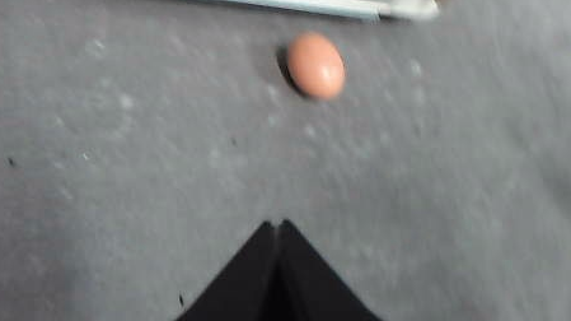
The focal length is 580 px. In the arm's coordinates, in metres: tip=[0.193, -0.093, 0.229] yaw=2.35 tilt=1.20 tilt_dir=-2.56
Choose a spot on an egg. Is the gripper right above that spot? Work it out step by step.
Egg: at (314, 59)
Where the gripper would land: below the image
Offset right in the image: about 0.113 m
Offset up in the image: about 0.286 m
Image right, in the arm's axes = (cos(yaw), sin(yaw)) = (cos(2.35), sin(2.35)) = (-0.703, 0.711)
Image up, in the arm's axes = (-sin(yaw), cos(yaw)) = (-0.711, -0.703)
Move = offset right * image right + offset up * image up = 0.113 * (-0.703, 0.711) + 0.286 * (-0.711, -0.703) = (-0.283, -0.121) m
Goal = tip + move = (0.193, -0.093) + (-0.283, -0.121) = (-0.090, -0.214) m
Length of the move = sqrt((-0.283)^2 + (-0.121)^2) = 0.308 m
Lined up (within 0.02 m)? 0.308 >= 0.02, so no
